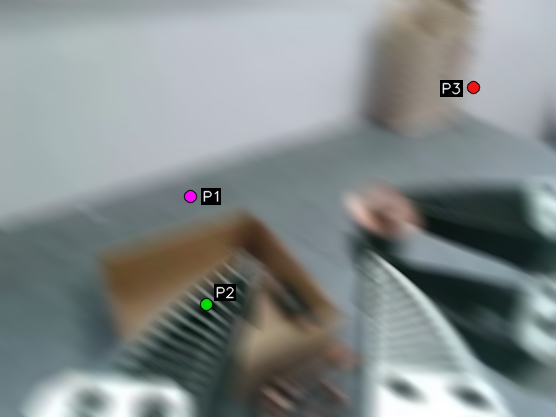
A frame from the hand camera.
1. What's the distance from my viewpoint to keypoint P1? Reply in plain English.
The distance from the camera to keypoint P1 is 19.7 inches.
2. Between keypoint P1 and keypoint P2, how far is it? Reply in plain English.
Between keypoint P2 and keypoint P1, the distance is 16.1 inches.
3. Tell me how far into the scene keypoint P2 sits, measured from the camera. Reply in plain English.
From the viewpoint of this photo, keypoint P2 is 4.1 inches away.
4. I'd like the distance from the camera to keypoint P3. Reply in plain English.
Looking through the camera, keypoint P3 is about 27.0 inches away.
